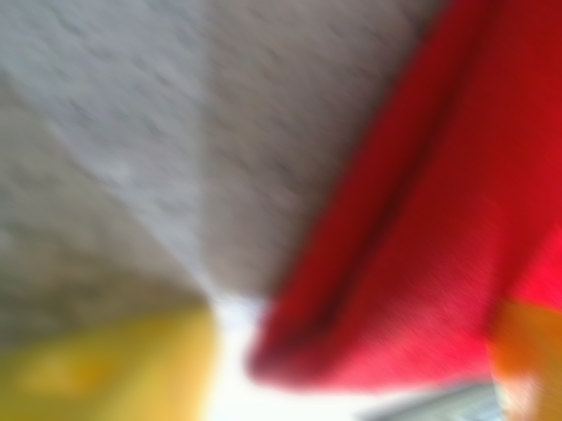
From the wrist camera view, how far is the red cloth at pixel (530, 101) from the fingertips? ~5.4 cm
